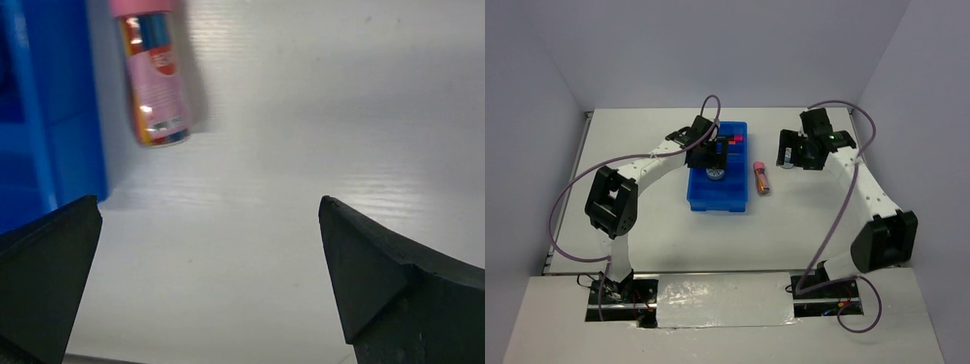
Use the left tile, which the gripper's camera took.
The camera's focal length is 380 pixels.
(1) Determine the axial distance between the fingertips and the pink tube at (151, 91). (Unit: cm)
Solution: 12.5cm
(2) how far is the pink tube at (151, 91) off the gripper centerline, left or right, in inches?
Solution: left 1.8in
